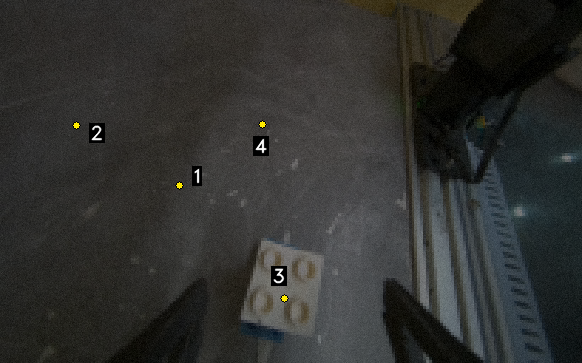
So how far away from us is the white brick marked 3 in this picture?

Approximately 8.8cm.

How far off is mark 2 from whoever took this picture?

About 20.5cm.

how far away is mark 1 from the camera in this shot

19.7cm from the camera.

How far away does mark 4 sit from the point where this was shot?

24.6cm, roughly.

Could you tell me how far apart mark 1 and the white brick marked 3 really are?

Somewhere around 15.7cm.

